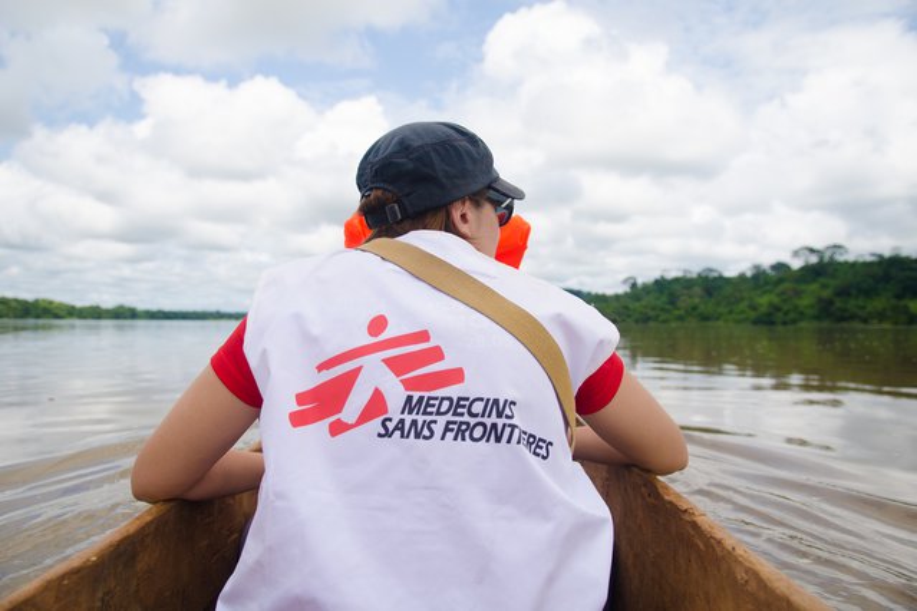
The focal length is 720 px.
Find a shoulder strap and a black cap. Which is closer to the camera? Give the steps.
Shoulder strap: at (490, 310), depth ≈ 88.3 cm
Black cap: at (428, 169), depth ≈ 102.9 cm
Compare the depths: 88.3 < 102.9
Answer: shoulder strap
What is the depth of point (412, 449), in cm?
83.4
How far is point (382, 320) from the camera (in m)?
0.872
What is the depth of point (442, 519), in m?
0.825
